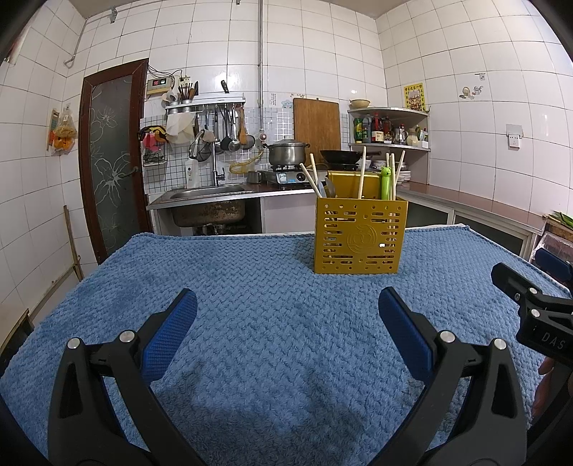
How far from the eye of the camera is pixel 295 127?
5.467 ft

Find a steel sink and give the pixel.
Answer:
[206,192]

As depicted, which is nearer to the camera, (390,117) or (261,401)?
(261,401)

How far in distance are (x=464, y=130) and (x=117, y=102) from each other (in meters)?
2.746

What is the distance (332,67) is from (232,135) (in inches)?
45.88

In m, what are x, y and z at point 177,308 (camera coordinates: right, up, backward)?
(-0.045, -0.033, -0.079)

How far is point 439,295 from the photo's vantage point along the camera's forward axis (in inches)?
10.93

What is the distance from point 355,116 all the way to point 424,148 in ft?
2.298

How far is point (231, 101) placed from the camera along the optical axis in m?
1.391

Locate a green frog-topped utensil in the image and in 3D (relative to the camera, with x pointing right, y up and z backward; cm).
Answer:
(385,181), at (18.5, 8.8, -37.6)

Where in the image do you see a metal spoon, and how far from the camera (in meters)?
(328,188), 0.385 meters

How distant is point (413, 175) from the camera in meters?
1.794

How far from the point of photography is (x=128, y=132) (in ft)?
4.182

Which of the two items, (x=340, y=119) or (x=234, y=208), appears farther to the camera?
(x=340, y=119)

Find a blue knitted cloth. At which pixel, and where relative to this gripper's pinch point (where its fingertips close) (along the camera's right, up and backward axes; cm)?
(250, 305), offset (-4.9, -7.1, -16.0)

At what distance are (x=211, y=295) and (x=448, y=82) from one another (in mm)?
2134

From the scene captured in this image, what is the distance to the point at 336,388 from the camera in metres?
0.162

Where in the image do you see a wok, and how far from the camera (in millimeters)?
(340,156), 1466 millimeters

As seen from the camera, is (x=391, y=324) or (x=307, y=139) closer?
(x=391, y=324)

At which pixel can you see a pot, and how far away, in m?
(288, 152), 1.334 m

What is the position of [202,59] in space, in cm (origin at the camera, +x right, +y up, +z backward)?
(-65.7, 133.3, -127.1)

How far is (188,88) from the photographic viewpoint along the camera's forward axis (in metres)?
1.262

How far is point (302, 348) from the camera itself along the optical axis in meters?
0.215
